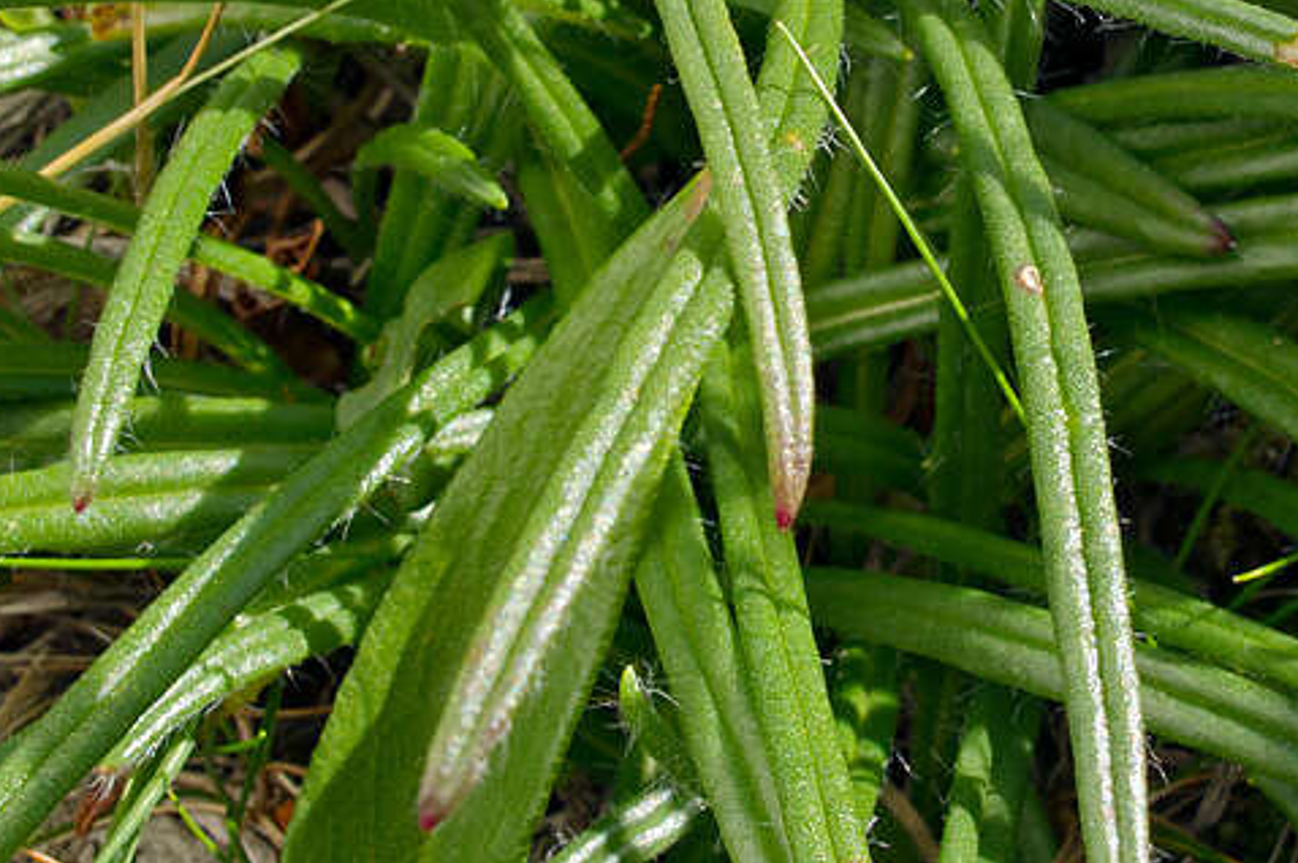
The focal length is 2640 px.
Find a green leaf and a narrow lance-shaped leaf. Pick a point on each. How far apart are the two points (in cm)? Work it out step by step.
Green leaf: at (161, 261), depth ≈ 25.0 cm
Narrow lance-shaped leaf: at (718, 74), depth ≈ 23.7 cm
Offset across the image ≈ 5.6 cm
Depth offset = 25.0 - 23.7 = 1.3 cm
Straight-line distance = √(offset across the image² + depth offset²) = √(5.6² + 1.3²) = 5.7 cm
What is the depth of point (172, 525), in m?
0.260
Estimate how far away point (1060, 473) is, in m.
0.226
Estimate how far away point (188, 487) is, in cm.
26.2
